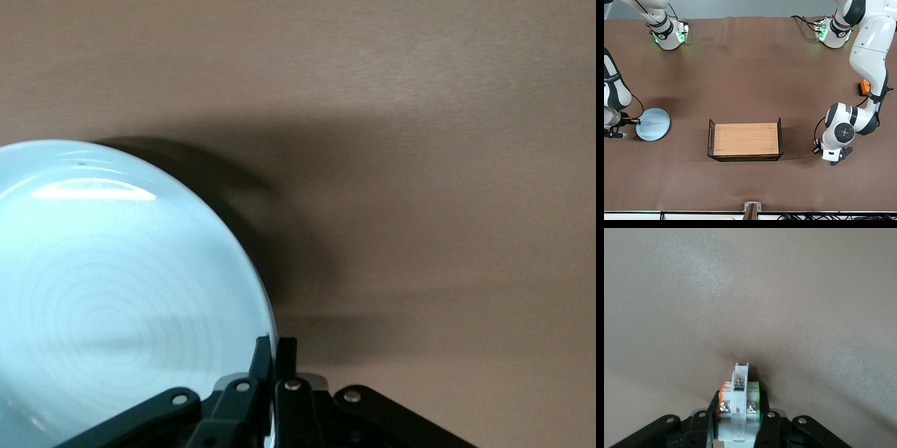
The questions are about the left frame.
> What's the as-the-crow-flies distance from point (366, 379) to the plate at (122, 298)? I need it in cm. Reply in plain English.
Around 12.2 cm, point to point.
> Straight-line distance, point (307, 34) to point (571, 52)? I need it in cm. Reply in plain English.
Straight line: 9.5 cm.
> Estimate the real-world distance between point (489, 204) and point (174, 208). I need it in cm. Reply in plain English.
About 12.8 cm.
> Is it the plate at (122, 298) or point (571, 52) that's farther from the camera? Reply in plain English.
The plate at (122, 298) is deeper.
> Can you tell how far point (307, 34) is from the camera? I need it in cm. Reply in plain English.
Estimated at 13.4 cm.
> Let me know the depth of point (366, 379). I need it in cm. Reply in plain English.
Roughly 17.6 cm from the viewpoint.
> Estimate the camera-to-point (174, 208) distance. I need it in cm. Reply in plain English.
Looks like 14.7 cm.
